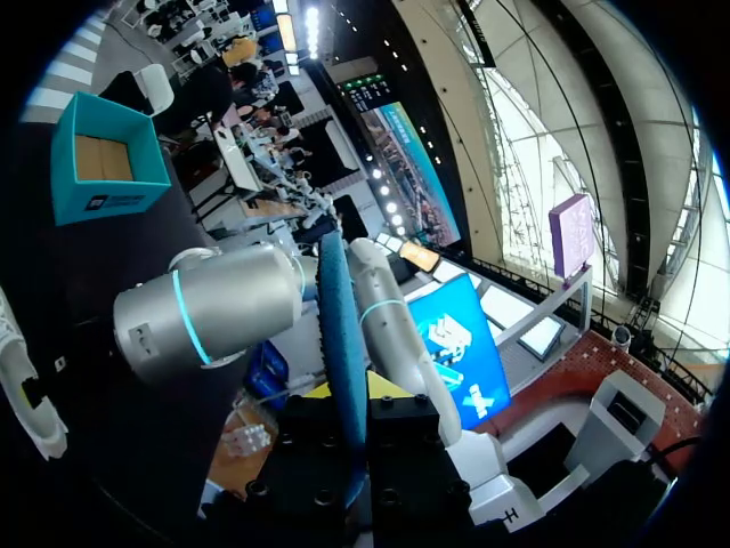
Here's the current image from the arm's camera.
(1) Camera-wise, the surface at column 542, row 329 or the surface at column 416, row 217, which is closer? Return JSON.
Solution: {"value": "surface at column 542, row 329"}
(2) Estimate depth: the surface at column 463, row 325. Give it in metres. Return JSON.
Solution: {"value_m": 1.33}
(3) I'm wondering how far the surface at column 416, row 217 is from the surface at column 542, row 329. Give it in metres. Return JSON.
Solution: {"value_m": 4.45}
